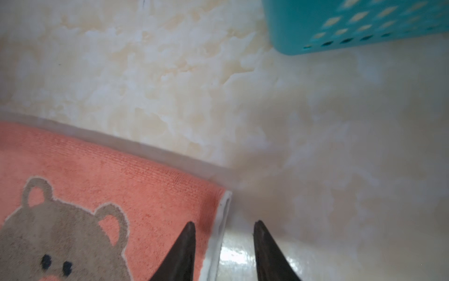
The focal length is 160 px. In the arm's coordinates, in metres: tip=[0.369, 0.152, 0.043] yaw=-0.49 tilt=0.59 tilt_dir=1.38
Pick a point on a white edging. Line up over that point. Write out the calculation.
White edging: pixel (220, 219)
Where the gripper would land: (225, 221)
Offset right in the picture ~ -0.003 m
Offset up in the picture ~ 0.002 m
Picture right, in the arm's axes = (cos(yaw), sin(yaw)) = (cos(-0.49), sin(-0.49)) = (0.882, -0.471)
Picture up, in the arm's axes = (-sin(yaw), cos(yaw)) = (0.471, 0.882)
Move = offset right * picture right + offset up * picture up = -0.003 * (0.882, -0.471) + 0.002 * (0.471, 0.882) = (-0.002, 0.003) m
Goal = tip + move = (0.369, 0.152) + (-0.002, 0.003) = (0.367, 0.155) m
Length of the move = sqrt((-0.002)**2 + 0.003**2) = 0.004 m
Lined up before moving (within 0.02 m)? 0.004 < 0.02, so yes
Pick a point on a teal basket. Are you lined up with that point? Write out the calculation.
Teal basket: pixel (340, 36)
Where the gripper would land: (225, 221)
Offset right in the picture ~ 0.070 m
Offset up in the picture ~ 0.104 m
Picture right, in the arm's axes = (cos(yaw), sin(yaw)) = (cos(-0.49), sin(-0.49)) = (0.882, -0.471)
Picture up, in the arm's axes = (-sin(yaw), cos(yaw)) = (0.471, 0.882)
Move = offset right * picture right + offset up * picture up = 0.070 * (0.882, -0.471) + 0.104 * (0.471, 0.882) = (0.111, 0.059) m
Goal = tip + move = (0.369, 0.152) + (0.111, 0.059) = (0.480, 0.211) m
Length of the move = sqrt(0.111**2 + 0.059**2) = 0.126 m
Lined up (within 0.02 m)? 0.126 >= 0.02, so no
